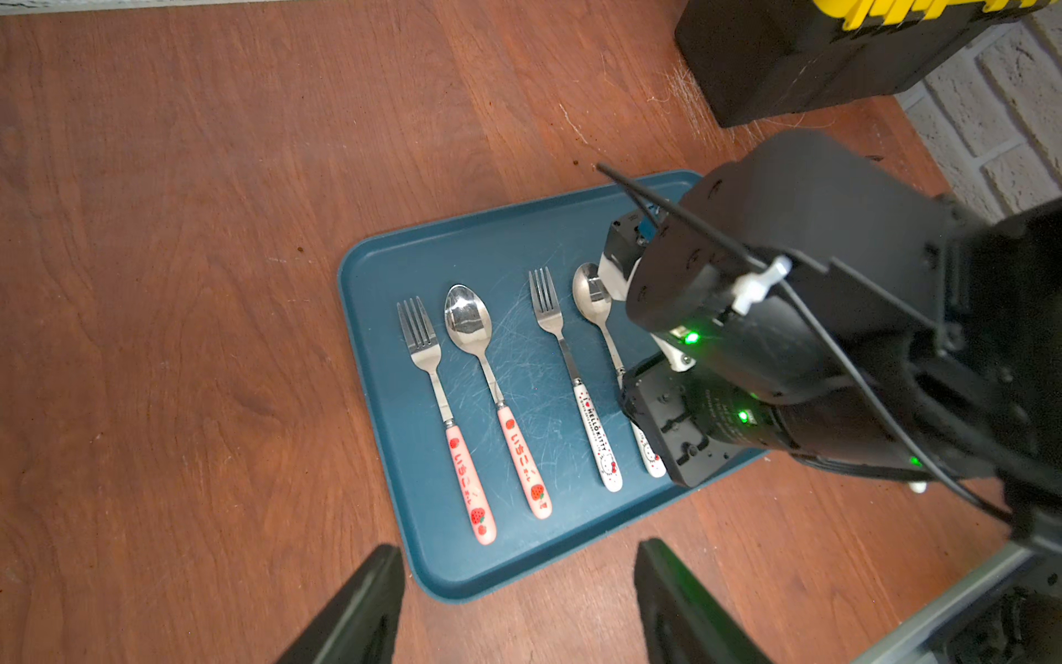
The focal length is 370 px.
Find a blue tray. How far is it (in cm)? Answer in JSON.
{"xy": [551, 231], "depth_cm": 35.3}
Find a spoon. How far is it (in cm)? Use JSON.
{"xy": [466, 314], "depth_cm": 29.8}
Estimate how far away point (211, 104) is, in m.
0.329
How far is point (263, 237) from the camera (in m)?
0.307
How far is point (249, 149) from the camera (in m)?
0.324
